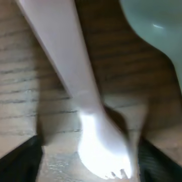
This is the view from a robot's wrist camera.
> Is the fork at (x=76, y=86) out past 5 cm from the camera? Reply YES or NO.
YES
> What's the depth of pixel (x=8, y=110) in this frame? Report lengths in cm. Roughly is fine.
9
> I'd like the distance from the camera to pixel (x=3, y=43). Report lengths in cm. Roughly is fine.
7
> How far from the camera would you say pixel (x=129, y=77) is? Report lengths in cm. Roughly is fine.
8
